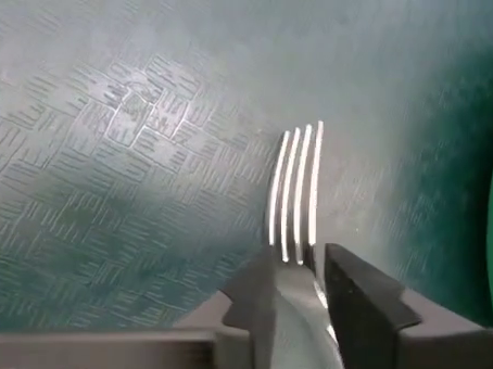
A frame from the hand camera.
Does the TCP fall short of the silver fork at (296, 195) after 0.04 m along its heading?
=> Nope.
